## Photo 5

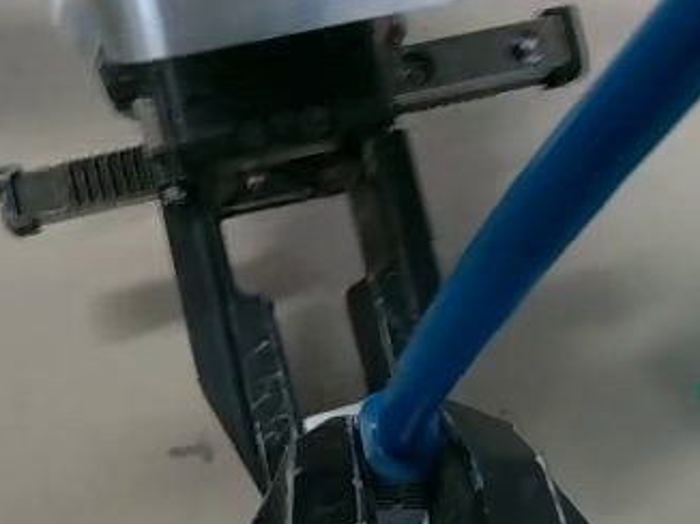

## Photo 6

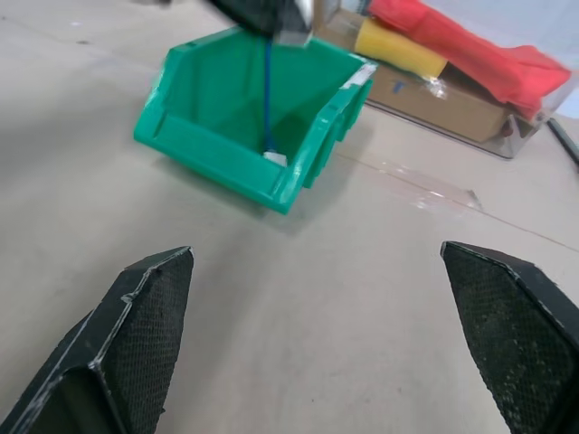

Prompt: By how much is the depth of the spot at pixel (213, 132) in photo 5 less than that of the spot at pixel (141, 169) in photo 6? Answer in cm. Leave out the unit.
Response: 10.9

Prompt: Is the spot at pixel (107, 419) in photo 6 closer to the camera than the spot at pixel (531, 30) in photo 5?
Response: yes

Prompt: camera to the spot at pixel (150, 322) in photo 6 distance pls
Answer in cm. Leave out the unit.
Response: 7.2

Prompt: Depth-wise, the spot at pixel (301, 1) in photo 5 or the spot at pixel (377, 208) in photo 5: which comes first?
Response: spot at pixel (301, 1) in photo 5

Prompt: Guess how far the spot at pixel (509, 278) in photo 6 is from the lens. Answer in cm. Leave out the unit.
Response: 7.2

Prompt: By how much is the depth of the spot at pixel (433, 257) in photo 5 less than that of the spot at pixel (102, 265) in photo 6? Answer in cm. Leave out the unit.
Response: 3.8

